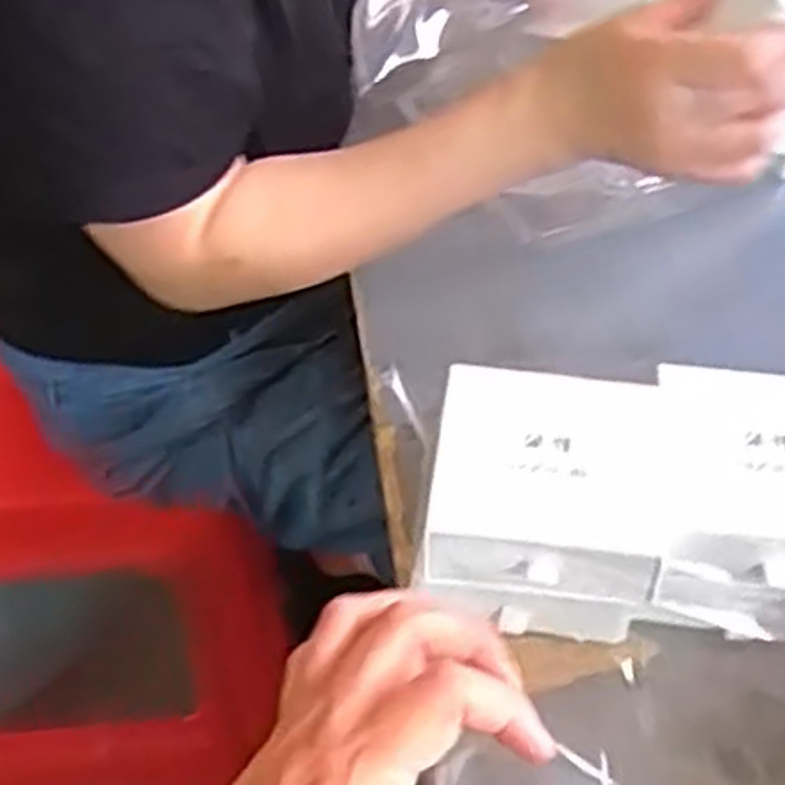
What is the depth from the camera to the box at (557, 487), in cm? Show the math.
Edges: (537, 372), (537, 634)
True size across the view ~ 11.2 cm
Size in the image = 634 - 372 = 262 px
Focal length ~ 1110 px
Distance from the camera = focal length * true size / size in the image = 1110 * 11.2 / 262 = 47.5 cm
